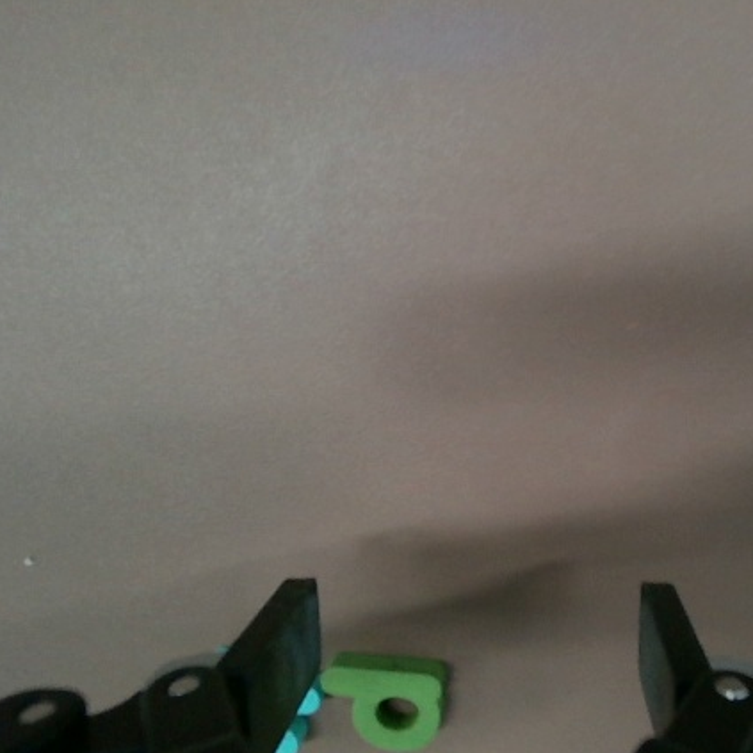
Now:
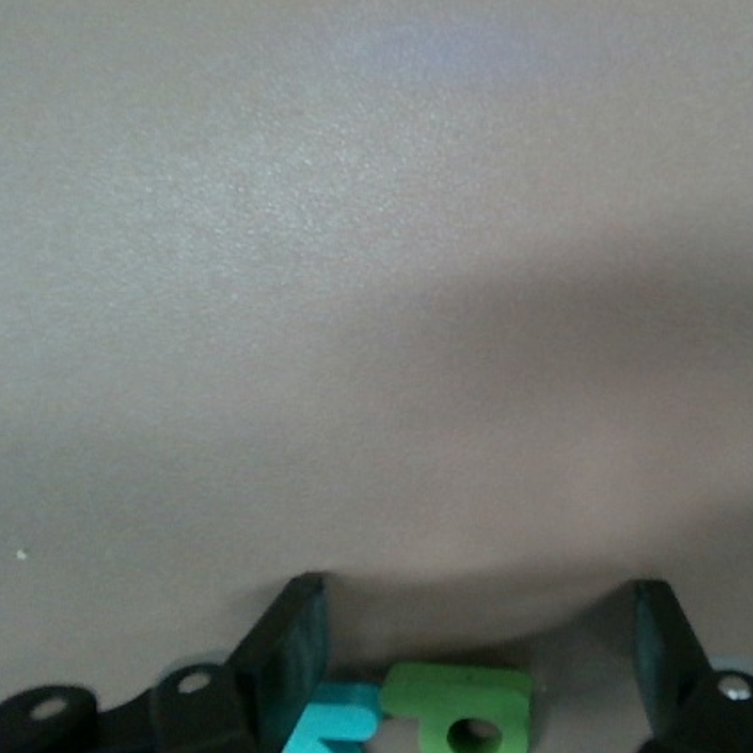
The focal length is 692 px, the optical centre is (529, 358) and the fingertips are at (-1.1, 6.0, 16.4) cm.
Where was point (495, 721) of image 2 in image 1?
[414, 700]
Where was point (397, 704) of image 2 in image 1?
[336, 685]
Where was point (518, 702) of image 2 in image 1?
[433, 685]
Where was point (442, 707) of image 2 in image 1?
[372, 688]
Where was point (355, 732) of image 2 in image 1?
[302, 708]
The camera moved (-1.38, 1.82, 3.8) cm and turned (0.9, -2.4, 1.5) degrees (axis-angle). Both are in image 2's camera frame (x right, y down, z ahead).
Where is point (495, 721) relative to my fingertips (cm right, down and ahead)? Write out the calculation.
Same point in image 1: (414, 700)
Lens distortion: small
Corrected for the turn = (414, 700) rotated by (-0.9, 2.4, -1.5) degrees = (452, 714)
Disparity in x = 452 − 495 = -43 px
Pixels from centre = 452 − 529 = -77 px
Depth = (focal length × move right − pixels from centre × move ahead) / disparity = (692 × (-1.38) − (-77) × 3.8) / (-43) = (-954.96 − (-292.6)) / (-43) = -662.36 / (-43) = 15.4 cm
Right of the camera = (x − centre x) × depth / focal length = (495 − 529) × 15.4 / 692 = -0.8 cm
Down from the camera = (y − centre y) × depth / focal length = (721 − 358) × 15.4 / 692 = 8.1 cm
From the fingertips = (right, down, depth) − fingertips = (-0.8, 8.1, 15.4) − (-1.1, 6.0, 16.4) = (0.3, 2.1, -1.0) cm
Between the fingers? no
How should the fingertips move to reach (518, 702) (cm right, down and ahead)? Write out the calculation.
Same point in image 1: (433, 685)
Lens distortion: small
Corrected for the turn = (433, 685) rotated by (-0.9, 2.4, -1.5) degrees = (471, 699)
Disparity in x = 471 − 518 = -47 px
Pixels from centre = 471 − 529 = -58 px
Depth = (focal length × move right − pixels from centre × move ahead) / disparity = (692 × (-1.38) − (-58) × 3.8) / (-47) = (-954.96 − (-220.4)) / (-47) = -734.56 / (-47) = 15.6 cm
Right of the camera = (x − centre x) × depth / focal length = (518 − 529) × 15.6 / 692 = -0.2 cm
Down from the camera = (y − centre y) × depth / focal length = (702 − 358) × 15.6 / 692 = 7.8 cm
From the fingertips = (right, down, depth) − fingertips = (-0.2, 7.8, 15.6) − (-1.1, 6.0, 16.4) = (0.9, 1.8, -0.8) cm
Between the fingers? maybe
